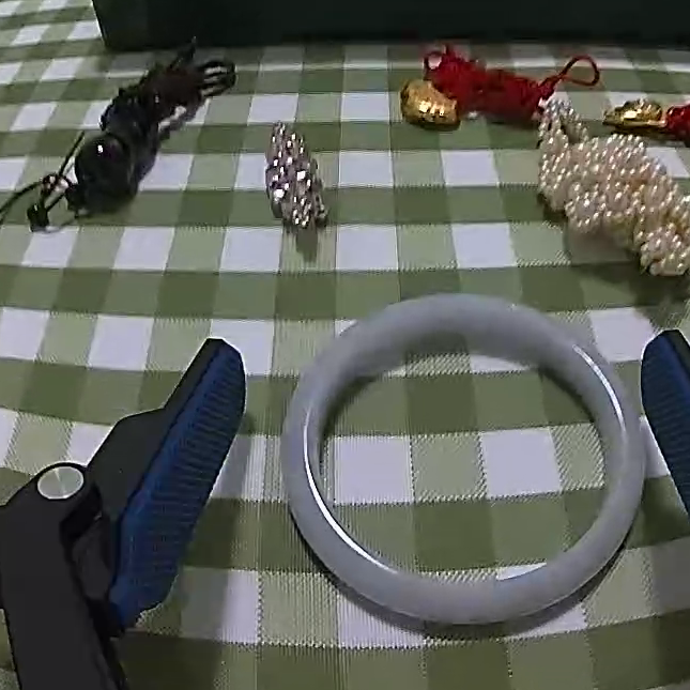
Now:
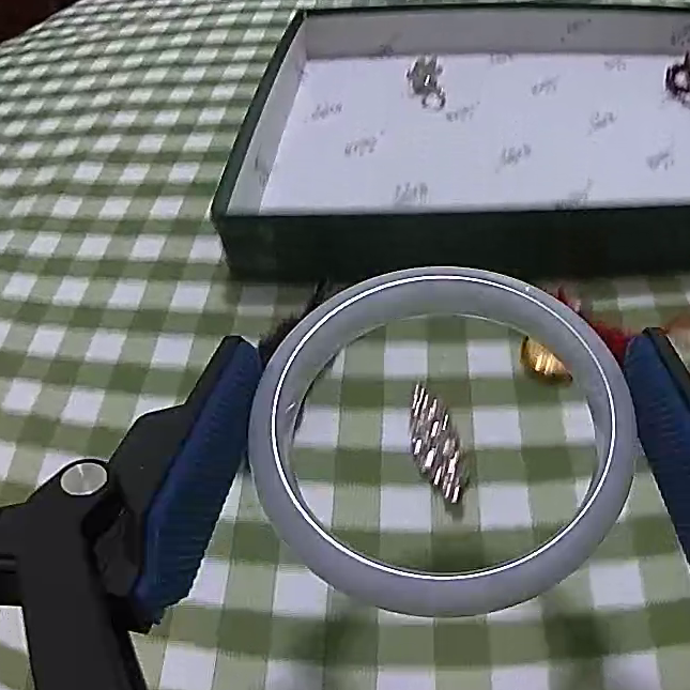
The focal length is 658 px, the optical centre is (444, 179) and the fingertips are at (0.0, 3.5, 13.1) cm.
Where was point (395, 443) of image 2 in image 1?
[249, 185]
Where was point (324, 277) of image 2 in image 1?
[197, 38]
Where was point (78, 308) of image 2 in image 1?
out of view
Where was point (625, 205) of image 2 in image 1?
out of view
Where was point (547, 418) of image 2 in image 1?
[425, 163]
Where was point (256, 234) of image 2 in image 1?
out of view
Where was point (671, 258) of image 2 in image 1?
[577, 32]
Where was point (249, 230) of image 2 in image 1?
out of view
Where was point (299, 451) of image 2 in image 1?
[143, 194]
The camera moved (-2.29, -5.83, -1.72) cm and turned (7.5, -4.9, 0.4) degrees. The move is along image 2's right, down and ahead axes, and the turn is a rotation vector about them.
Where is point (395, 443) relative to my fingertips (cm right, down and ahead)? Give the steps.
Match in image 1: (249, 185)
Lens distortion: too large to triangulate
Estimated depth: about 19.4 cm
Right of the camera: about -1.6 cm
Down from the camera: about 8.3 cm
Offset = (right, down, depth) - fingertips = (-1.6, 8.3, 19.4) - (0.0, 3.5, 13.1) = (-1.6, 4.8, 6.3) cm
Between the fingers? no
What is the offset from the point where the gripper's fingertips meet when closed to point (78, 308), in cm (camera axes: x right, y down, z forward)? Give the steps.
Match in image 1: out of view, so can't triangulate
Estimated depth: about 23.8 cm
Right of the camera: about -15.2 cm
Down from the camera: about 5.3 cm
Offset = (right, down, depth) - fingertips = (-15.2, 5.3, 23.8) - (0.0, 3.5, 13.1) = (-15.2, 1.8, 10.7) cm
Between the fingers? no
